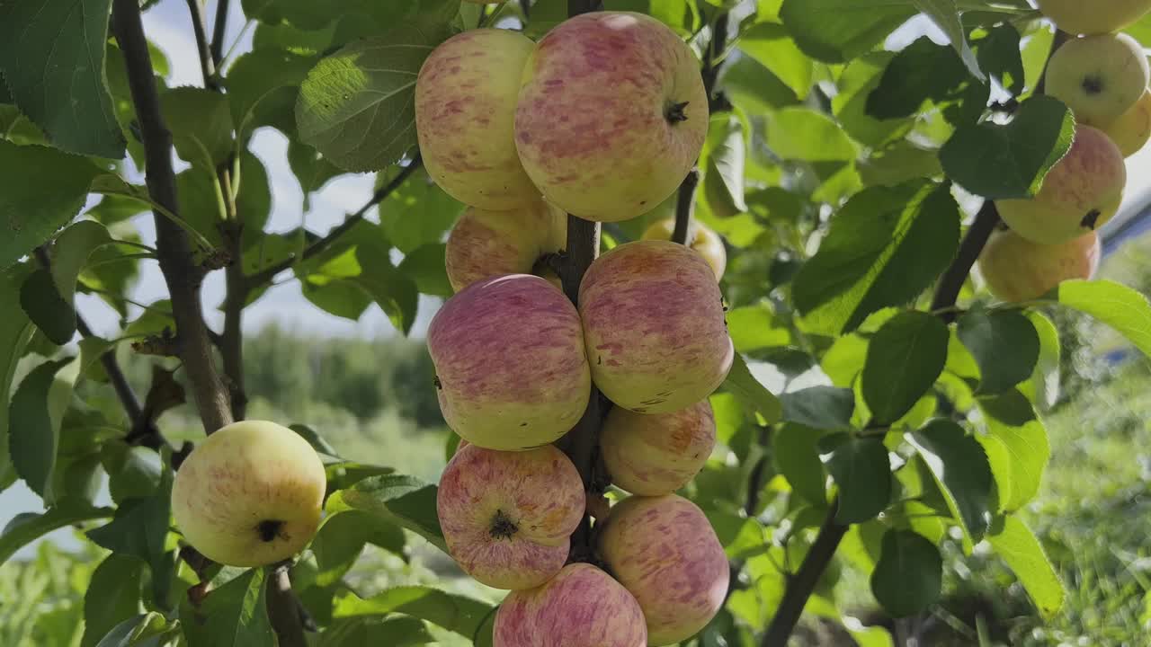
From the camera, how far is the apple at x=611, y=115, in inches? 12.8
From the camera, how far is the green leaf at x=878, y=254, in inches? 19.4
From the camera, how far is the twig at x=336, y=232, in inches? 19.1
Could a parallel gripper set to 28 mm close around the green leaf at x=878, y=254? No
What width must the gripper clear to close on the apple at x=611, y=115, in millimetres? 58
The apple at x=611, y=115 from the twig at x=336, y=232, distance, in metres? 0.193
